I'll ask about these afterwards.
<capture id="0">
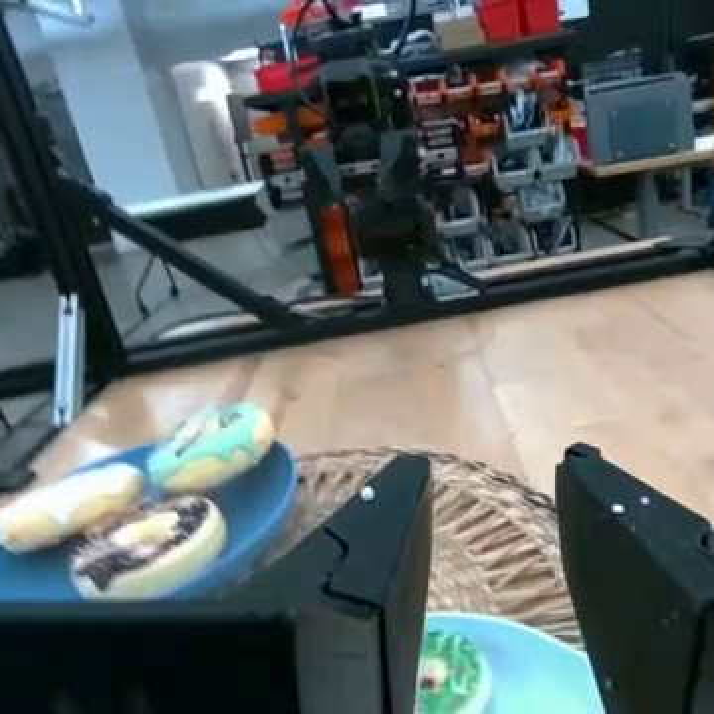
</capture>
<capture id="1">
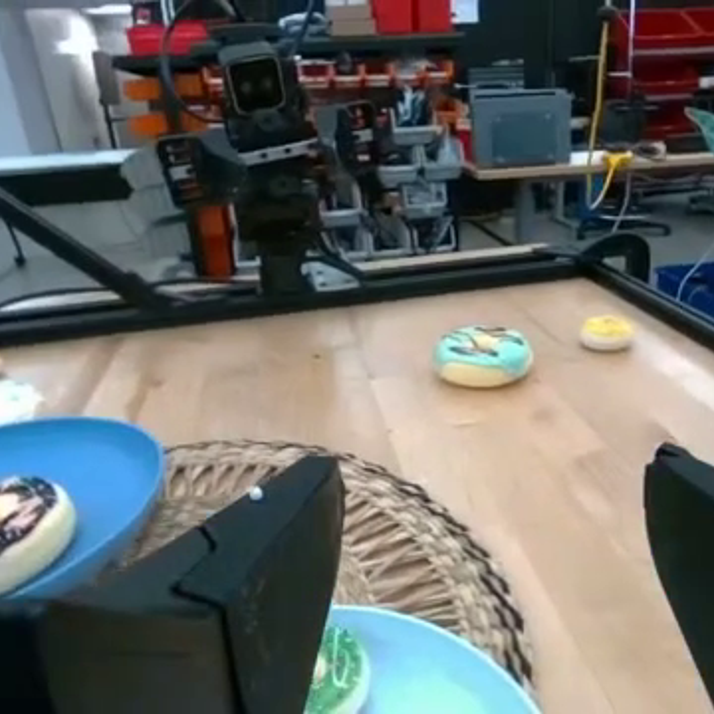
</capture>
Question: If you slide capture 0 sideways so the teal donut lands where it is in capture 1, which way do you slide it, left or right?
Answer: right

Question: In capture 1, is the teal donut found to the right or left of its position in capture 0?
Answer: right

